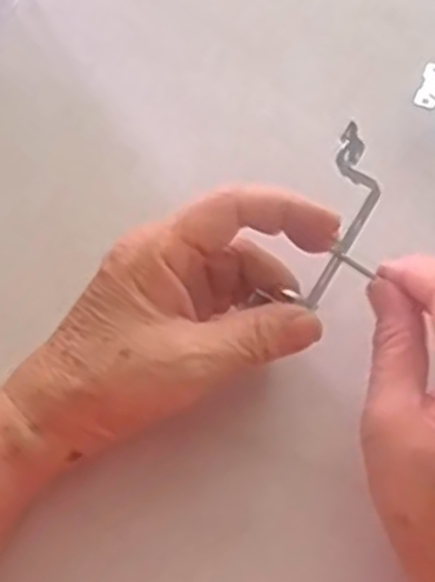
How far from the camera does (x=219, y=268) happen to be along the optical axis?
0.401 meters

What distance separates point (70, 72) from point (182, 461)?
241 mm

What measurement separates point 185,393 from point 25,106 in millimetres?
225

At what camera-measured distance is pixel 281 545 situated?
377 mm

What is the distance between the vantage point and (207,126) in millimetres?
485

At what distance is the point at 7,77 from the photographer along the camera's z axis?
1.641ft

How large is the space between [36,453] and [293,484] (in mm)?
114

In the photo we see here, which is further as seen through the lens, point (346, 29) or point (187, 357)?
point (346, 29)

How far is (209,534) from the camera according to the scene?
0.381m

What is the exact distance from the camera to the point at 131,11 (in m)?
0.523

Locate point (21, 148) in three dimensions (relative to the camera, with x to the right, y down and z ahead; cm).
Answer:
(-10.7, -7.9, 48.2)

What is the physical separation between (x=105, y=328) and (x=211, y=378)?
0.047 metres

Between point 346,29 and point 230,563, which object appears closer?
point 230,563

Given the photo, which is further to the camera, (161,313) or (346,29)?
(346,29)

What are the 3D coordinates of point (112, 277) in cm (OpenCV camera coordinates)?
(-4.3, -0.5, 35.5)

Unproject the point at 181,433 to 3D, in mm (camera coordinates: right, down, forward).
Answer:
(-16, 65, 398)

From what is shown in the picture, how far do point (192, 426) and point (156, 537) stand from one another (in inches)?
1.98

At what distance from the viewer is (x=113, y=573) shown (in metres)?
0.377

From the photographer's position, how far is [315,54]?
1.639ft

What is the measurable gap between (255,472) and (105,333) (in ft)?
0.326

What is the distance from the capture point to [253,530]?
0.380 metres
